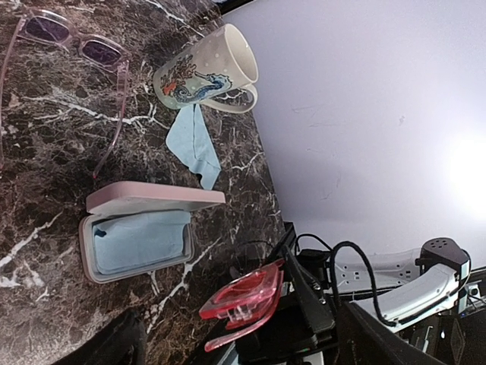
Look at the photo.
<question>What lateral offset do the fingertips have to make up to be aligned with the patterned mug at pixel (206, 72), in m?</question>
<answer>left by 0.044</answer>
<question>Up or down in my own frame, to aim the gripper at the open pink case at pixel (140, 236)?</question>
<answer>down</answer>
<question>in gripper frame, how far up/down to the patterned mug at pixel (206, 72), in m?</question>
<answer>up by 0.090</answer>
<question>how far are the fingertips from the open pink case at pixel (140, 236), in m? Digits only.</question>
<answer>0.224</answer>
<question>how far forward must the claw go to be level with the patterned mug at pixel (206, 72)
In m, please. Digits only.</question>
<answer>0.288</answer>
